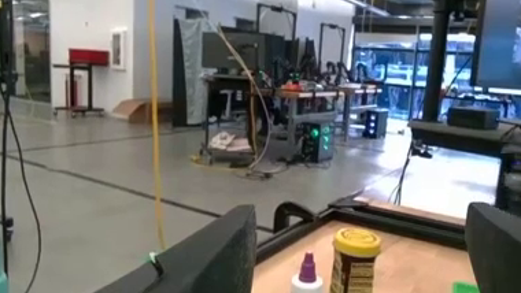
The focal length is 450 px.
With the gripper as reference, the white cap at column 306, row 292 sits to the left.
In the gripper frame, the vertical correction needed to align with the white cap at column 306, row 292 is 18.9 centimeters down.
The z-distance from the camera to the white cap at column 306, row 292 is 36.9 centimeters.
